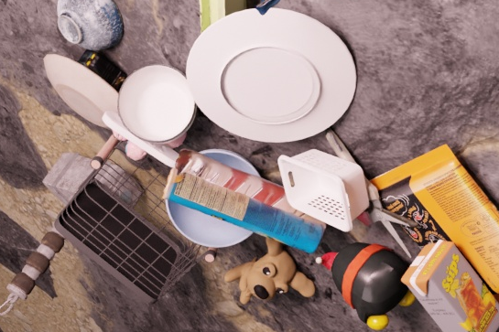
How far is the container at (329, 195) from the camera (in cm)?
109.6
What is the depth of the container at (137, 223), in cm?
134.0
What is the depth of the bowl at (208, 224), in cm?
126.2
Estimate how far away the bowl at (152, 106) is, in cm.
122.6
